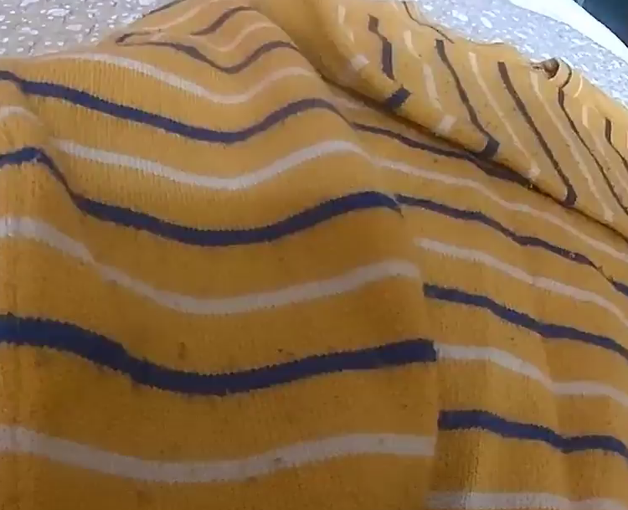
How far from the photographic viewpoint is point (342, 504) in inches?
3.70

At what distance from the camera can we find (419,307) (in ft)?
0.423

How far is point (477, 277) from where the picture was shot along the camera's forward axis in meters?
0.164

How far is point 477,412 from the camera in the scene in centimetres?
12.4

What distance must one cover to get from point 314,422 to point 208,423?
23 millimetres

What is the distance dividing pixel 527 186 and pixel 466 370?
121 mm

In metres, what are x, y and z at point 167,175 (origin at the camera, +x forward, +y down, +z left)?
(0.137, -0.023, 0.039)

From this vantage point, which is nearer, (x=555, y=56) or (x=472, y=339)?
(x=472, y=339)

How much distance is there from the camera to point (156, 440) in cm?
9.0

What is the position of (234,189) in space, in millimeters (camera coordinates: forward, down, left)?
(144, -19, 22)

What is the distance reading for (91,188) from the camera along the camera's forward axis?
0.396ft

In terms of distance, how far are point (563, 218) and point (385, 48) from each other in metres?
0.104

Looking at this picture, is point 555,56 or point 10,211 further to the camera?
point 555,56

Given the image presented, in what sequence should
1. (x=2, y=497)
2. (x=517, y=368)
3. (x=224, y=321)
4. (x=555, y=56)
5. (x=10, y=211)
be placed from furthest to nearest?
1. (x=555, y=56)
2. (x=517, y=368)
3. (x=224, y=321)
4. (x=10, y=211)
5. (x=2, y=497)

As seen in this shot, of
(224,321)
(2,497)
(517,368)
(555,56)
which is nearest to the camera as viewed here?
(2,497)

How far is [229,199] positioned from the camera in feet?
0.464

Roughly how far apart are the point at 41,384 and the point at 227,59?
0.148 metres

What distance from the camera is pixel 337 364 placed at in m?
0.117

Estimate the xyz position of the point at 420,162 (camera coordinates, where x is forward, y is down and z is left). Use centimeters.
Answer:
(20.1, -3.8, -4.3)

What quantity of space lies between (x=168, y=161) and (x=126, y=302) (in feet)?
0.171

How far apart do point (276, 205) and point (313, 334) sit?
0.133 ft

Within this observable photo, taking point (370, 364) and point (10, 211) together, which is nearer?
point (10, 211)

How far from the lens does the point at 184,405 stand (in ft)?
0.321
